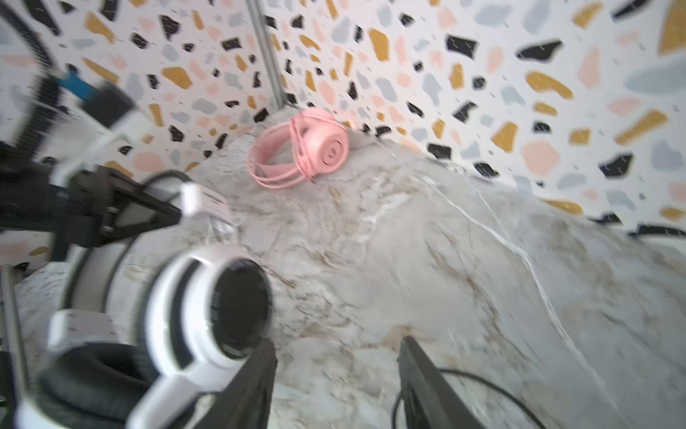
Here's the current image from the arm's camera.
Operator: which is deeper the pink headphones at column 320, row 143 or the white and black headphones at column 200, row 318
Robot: pink headphones
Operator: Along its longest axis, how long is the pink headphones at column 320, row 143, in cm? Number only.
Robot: 24.0
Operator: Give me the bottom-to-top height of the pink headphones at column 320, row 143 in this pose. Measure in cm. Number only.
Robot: 10.0
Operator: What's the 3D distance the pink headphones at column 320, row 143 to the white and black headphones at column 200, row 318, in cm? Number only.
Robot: 37.5
